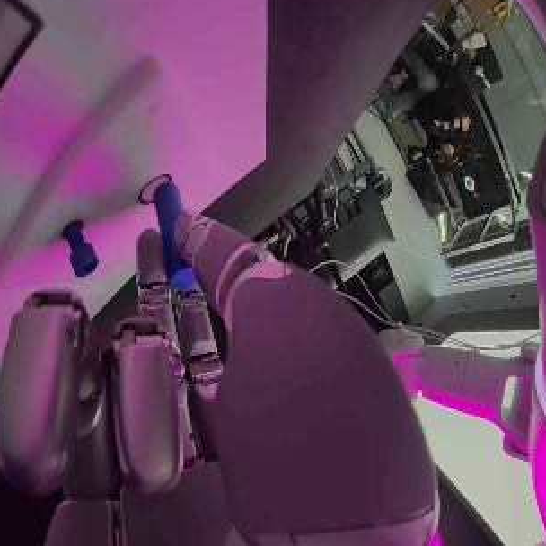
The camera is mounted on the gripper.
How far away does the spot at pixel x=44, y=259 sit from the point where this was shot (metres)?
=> about 0.089 m
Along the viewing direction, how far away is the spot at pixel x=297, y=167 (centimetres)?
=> about 36.0 cm
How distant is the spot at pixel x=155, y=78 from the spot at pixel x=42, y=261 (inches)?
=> about 3.6 in
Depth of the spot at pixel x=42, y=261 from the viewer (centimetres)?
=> about 8.8 cm
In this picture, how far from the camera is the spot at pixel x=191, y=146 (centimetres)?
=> about 13.0 cm
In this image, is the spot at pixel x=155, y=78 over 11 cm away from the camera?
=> no
